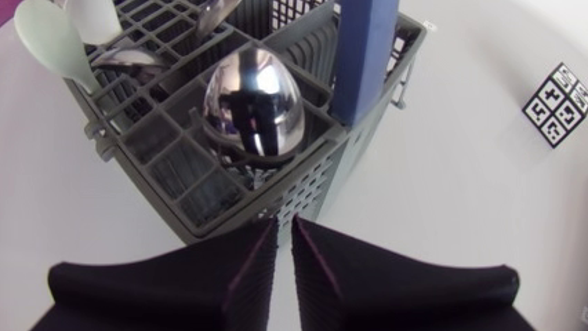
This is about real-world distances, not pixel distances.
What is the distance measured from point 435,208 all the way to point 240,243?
19.5 centimetres

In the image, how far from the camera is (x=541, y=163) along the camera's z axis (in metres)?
0.249

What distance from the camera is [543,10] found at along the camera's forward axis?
1.315ft

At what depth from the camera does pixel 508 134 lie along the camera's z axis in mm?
264

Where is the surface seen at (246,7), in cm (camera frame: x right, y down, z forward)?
(-2.9, -9.7, 17.4)

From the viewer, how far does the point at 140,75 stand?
0.349ft

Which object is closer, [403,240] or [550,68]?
[403,240]

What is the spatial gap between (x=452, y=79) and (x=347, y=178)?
17.5 centimetres

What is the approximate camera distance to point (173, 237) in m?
0.201

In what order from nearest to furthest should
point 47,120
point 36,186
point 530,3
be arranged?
point 36,186
point 47,120
point 530,3

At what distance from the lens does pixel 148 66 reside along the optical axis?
10.6 cm

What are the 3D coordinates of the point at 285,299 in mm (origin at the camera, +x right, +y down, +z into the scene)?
(-5, 86, 187)

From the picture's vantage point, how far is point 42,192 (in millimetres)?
206

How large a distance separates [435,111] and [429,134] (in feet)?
0.100

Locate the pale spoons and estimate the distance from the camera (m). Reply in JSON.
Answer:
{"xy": [53, 33], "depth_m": 0.074}

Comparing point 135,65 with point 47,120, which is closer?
point 135,65

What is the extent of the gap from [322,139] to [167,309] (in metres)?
0.072

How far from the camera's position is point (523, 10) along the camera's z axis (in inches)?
16.60
